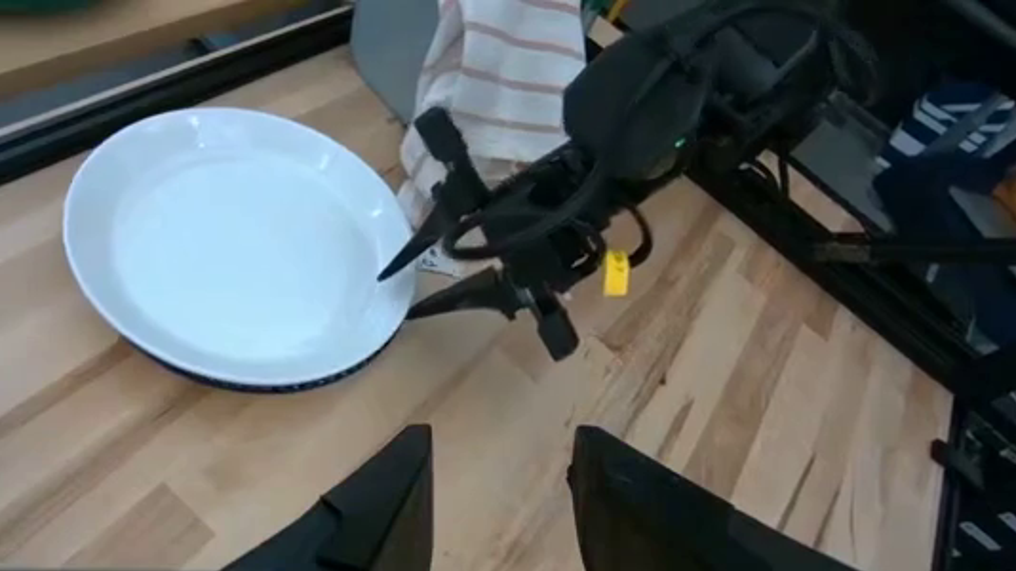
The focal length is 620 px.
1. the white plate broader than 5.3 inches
Yes.
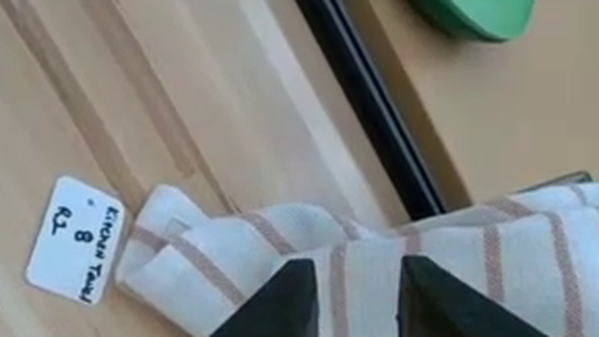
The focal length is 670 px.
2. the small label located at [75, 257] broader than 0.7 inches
Yes.
